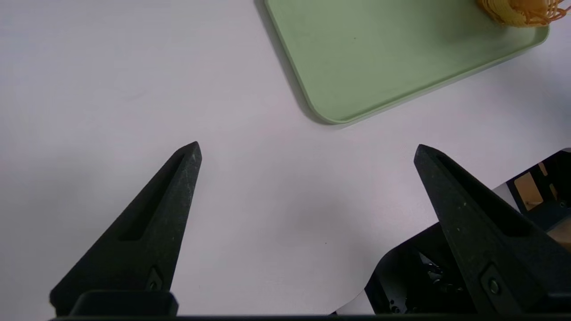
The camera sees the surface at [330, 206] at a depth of 29.3 cm.
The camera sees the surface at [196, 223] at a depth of 25.9 cm.
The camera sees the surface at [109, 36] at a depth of 26.1 cm.
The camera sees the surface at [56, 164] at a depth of 23.8 cm.
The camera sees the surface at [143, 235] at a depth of 7.7 cm.
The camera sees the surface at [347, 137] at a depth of 30.8 cm.
